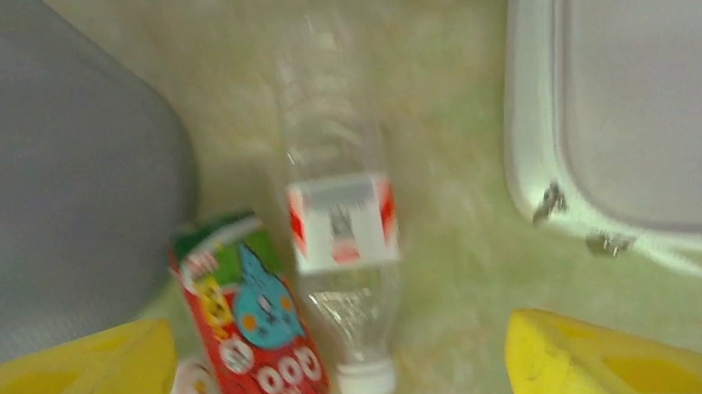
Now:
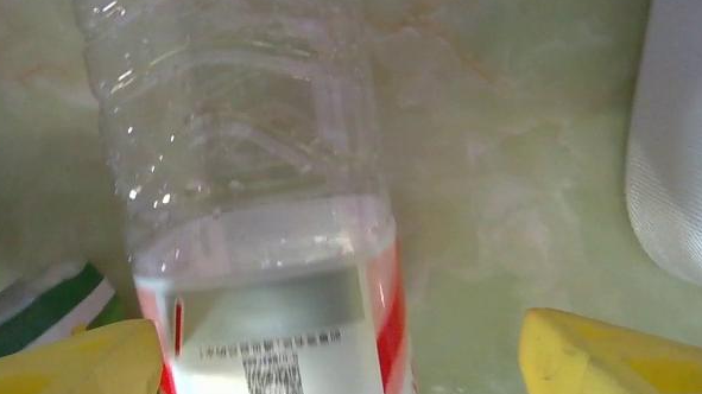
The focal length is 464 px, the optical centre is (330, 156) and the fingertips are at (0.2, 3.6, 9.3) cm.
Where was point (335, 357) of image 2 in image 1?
[364, 214]
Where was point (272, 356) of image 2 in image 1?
[340, 211]
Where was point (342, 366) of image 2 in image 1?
[367, 218]
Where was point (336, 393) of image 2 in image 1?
[365, 227]
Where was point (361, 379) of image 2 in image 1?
[374, 224]
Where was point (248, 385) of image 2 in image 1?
[331, 223]
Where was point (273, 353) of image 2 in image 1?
[340, 210]
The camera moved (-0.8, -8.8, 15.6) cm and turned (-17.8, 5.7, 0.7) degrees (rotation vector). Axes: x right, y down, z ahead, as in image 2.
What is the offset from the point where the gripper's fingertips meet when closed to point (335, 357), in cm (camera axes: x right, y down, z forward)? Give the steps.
Same point in image 1: (364, 214)
Lens distortion: small
Without the rotation = (364, 214) rotated by (17.8, -5.7, -0.7) degrees = (317, 68)
Parallax in y = 68 - 357 = -289 px
Pixels from centre = 68 - 156 = -88 px
Depth = (focal length * move down - pixels from centre * move ahead) / parallax = (464 * (-8.8) - (-88) * 15.6) / (-289) = (-4083.2 - (-1372.8)) / (-289) = -2710.4 / (-289) = 9.4 cm
Right of the camera = (x - centre x) * depth / focal length = (335 - 330) * 9.4 / 464 = 0.1 cm
Down from the camera = (y - centre y) * depth / focal length = (357 - 156) * 9.4 / 464 = 4.1 cm
Offset = (right, down, depth) - fingertips = (0.1, 4.1, 9.4) - (0.2, 3.6, 9.3) = (-0.1, 0.5, 0.1) cm
Between the fingers? yes
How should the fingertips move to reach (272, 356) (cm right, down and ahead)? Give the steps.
Same point in image 1: (340, 211)
Lens distortion: small
Without the rotation = (340, 211) rotated by (17.8, -5.7, -0.7) degrees = (293, 65)
Parallax in y = 65 - 356 = -291 px
Pixels from centre = 65 - 156 = -91 px
Depth = (focal length * move down - pixels from centre * move ahead) / parallax = (464 * (-8.8) - (-91) * 15.6) / (-291) = (-4083.2 - (-1419.6)) / (-291) = -2663.6 / (-291) = 9.2 cm
Right of the camera = (x - centre x) * depth / focal length = (272 - 330) * 9.2 / 464 = -1.1 cm
Down from the camera = (y - centre y) * depth / focal length = (356 - 156) * 9.2 / 464 = 4.0 cm
Offset = (right, down, depth) - fingertips = (-1.1, 4.0, 9.2) - (0.2, 3.6, 9.3) = (-1.3, 0.4, -0.1) cm
Between the fingers? yes
